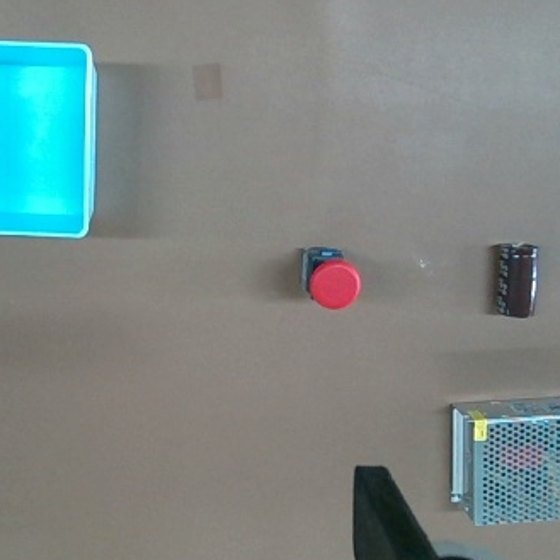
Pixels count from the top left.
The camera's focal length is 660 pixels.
The distance from the fingertips to the red button is 0.359 metres.
